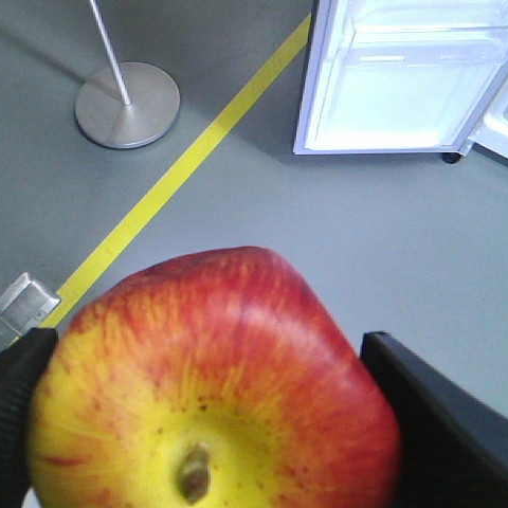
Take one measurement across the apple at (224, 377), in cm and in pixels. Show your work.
Real size ≈ 6.1 cm
Opposite edges: (41, 377), (370, 377)
Apparent size = 370 - 41 = 329 px
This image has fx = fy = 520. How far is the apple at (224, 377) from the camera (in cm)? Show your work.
Depth = focal length * real size / apparent size = 520 * 6.1 / 329 = 9.6 cm
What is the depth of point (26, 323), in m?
1.154
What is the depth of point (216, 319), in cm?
9.6
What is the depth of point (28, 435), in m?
0.093
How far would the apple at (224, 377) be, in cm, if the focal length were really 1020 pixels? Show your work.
Depth = focal length * real size / apparent size = 1020 * 6.1 / 329 = 18.9 cm
